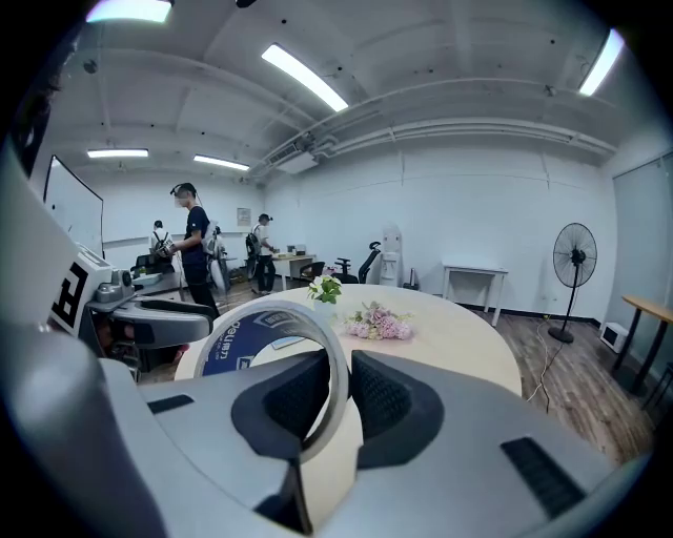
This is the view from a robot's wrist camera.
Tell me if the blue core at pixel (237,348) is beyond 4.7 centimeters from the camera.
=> Yes
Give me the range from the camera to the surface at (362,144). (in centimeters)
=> Approximately 238.8 centimeters
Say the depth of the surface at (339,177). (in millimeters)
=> Approximately 3257 millimeters
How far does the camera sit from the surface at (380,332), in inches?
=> Approximately 16.0 inches
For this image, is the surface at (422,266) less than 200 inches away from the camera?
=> Yes
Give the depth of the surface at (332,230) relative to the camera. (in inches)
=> Approximately 139.2 inches
